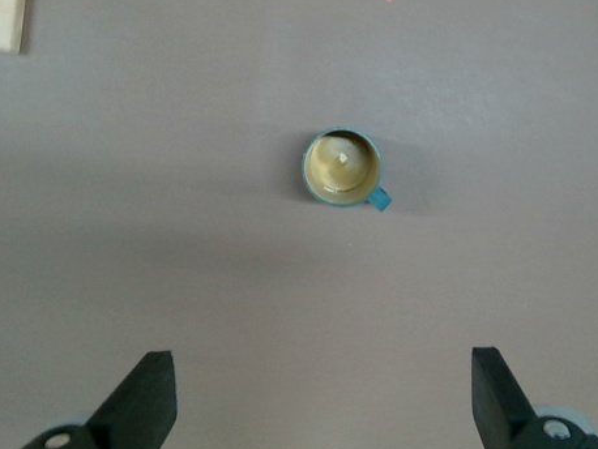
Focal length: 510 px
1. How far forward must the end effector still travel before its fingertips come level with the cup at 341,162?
0.438 m.
